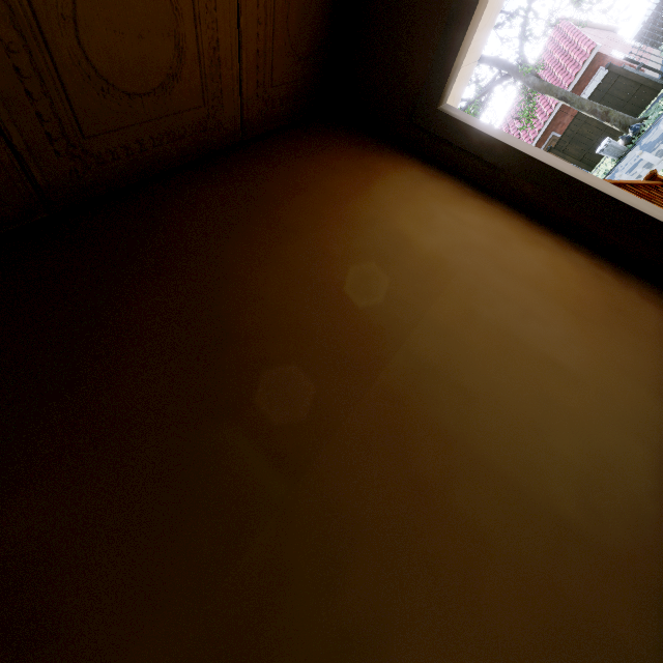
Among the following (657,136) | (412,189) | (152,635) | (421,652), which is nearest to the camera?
(152,635)

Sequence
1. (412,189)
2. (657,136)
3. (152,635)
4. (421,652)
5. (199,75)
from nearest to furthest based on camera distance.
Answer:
(152,635) < (421,652) < (199,75) < (412,189) < (657,136)

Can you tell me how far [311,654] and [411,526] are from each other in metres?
0.36

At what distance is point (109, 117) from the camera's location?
1237 millimetres

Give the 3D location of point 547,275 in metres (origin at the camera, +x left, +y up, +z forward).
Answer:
(-1.08, 0.28, 1.66)

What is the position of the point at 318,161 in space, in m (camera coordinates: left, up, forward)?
(0.07, 0.96, 1.87)

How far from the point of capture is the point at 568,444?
1.13 metres

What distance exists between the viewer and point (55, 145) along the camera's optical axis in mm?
1155

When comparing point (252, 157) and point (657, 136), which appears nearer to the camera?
point (252, 157)

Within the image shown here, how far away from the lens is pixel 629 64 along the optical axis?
728 inches

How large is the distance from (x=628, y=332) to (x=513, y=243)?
660mm

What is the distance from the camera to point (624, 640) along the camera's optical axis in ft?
2.75

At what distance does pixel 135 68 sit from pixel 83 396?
46.4 inches

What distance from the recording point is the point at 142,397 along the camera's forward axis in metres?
0.95

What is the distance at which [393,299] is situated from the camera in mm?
1363

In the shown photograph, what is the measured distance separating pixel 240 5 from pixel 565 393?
2.04 m

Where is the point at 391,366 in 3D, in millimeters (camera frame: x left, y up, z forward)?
(-211, -123, 1177)

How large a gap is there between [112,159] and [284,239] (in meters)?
0.74

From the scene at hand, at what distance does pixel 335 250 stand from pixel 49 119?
108cm

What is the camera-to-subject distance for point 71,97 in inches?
43.9

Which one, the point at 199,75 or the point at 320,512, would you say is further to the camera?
the point at 199,75

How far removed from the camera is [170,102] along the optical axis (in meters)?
1.38

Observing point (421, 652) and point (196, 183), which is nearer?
point (421, 652)
